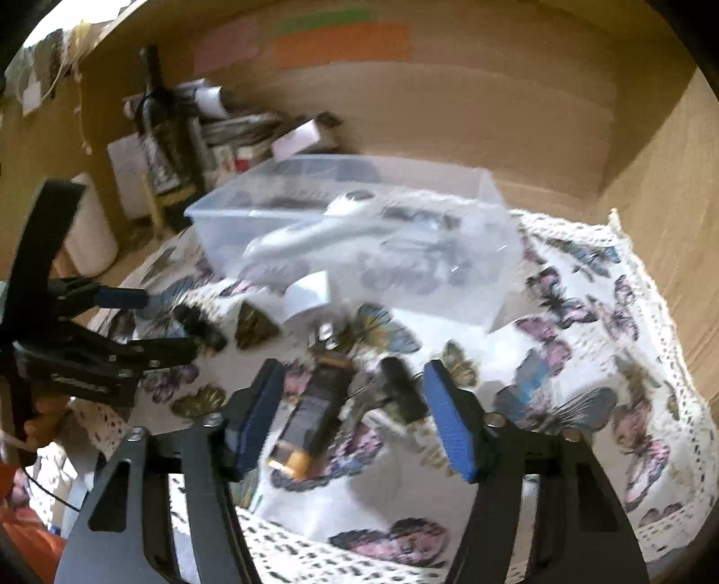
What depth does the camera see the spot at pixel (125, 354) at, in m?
~0.108 m
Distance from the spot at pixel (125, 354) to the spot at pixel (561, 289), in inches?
~13.5 in
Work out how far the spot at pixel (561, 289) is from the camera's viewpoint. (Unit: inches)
~8.5 in
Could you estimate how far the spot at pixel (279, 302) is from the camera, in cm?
~21.9 cm
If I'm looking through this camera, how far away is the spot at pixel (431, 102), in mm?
~303 mm
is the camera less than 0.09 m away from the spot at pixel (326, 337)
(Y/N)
N
